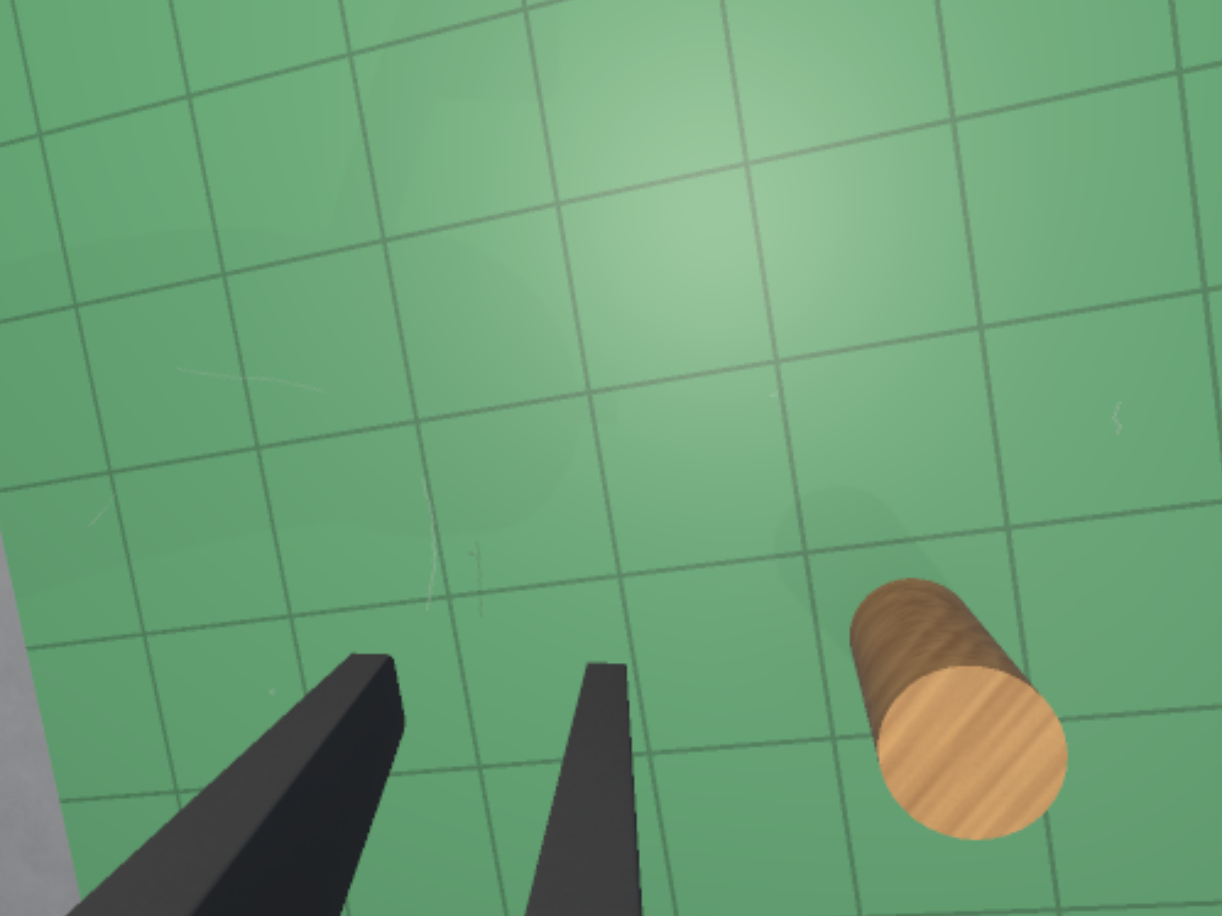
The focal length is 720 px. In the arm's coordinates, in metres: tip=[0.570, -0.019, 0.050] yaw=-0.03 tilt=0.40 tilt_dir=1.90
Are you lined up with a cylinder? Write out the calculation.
Cylinder: at (953, 713)
Spot straight below the gripper: (637, 542)
Offset right in the image ≈ 0.074 m
Offset up in the image ≈ -0.014 m
Image right, in the arm's axes = (cos(yaw), sin(yaw)) = (cos(-0.03), sin(-0.03)) = (1.000, -0.030)
Image up, in the arm's axes = (-sin(yaw), cos(yaw)) = (0.030, 1.000)
Move = offset right × image right + offset up × image up = 0.074 × (1.000, -0.030) + (-0.014) × (0.030, 1.000) = (0.074, -0.016) m
Target = tip + move = (0.570, -0.019) + (0.074, -0.016) = (0.644, -0.035) m
Distance to move = √(0.074² + (-0.016)²) = 0.076 m
Lined up (within 0.02 m)? 0.076 ≥ 0.02, so no
